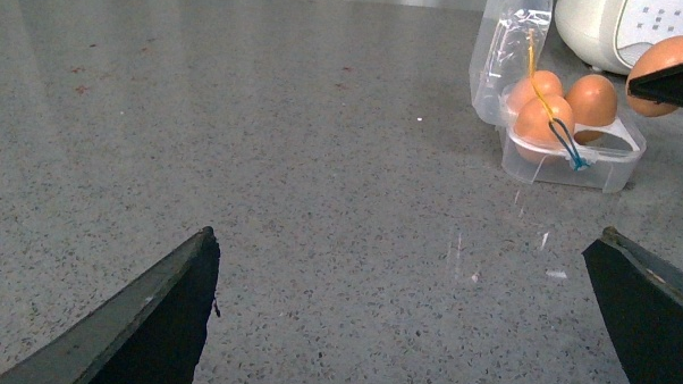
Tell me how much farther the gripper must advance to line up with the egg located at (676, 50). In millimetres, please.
179mm.
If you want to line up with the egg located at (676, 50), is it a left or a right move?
Right.
